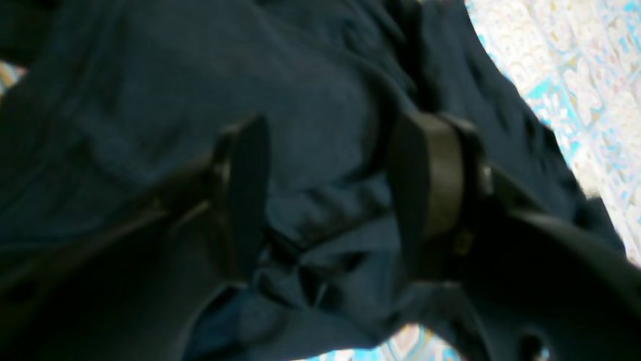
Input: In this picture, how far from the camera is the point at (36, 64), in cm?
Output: 17.8 cm
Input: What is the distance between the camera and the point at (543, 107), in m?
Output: 0.389 m
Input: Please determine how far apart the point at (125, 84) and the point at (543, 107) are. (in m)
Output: 0.377 m
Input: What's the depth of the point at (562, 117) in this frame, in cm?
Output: 40.5 cm
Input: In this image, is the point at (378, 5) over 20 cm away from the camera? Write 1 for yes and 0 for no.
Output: 1
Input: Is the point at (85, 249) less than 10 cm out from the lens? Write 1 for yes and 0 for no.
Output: 1
